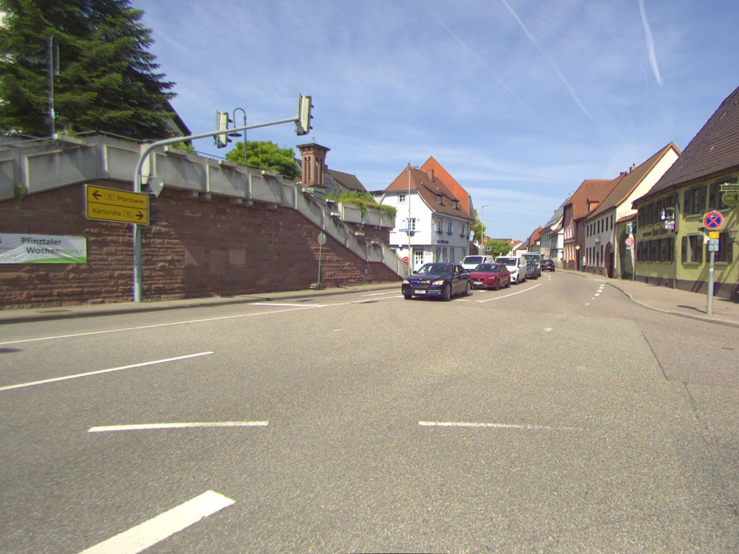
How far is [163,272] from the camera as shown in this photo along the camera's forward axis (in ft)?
57.2

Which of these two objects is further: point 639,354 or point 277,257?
point 277,257

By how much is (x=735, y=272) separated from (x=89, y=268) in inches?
1049

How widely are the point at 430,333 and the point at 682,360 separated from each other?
442cm

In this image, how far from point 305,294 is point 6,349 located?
13.2m

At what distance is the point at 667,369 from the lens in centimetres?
651

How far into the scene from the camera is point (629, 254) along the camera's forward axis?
128 feet

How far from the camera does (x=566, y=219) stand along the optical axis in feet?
224

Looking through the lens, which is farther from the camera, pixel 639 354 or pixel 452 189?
pixel 452 189

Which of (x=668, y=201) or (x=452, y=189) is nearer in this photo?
(x=668, y=201)

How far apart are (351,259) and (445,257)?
16866 millimetres

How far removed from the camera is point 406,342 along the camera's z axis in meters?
8.18

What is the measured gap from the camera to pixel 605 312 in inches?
548

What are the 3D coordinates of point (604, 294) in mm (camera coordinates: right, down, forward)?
(11113, 797, 20765)

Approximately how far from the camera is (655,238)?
95.8 ft

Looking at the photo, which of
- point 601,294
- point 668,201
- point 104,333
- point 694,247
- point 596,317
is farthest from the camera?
point 668,201

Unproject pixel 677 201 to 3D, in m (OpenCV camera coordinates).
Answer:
(19.03, -4.49, 26.87)

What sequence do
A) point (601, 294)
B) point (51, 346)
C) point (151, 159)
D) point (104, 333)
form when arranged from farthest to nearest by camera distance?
point (601, 294) → point (151, 159) → point (104, 333) → point (51, 346)

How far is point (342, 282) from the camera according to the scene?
2705cm

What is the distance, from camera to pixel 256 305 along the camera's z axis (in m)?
14.8

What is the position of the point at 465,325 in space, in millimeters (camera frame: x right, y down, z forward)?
(2205, 1075, 10274)

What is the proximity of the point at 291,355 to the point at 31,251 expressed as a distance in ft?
36.4

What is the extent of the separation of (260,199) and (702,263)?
22.7 metres
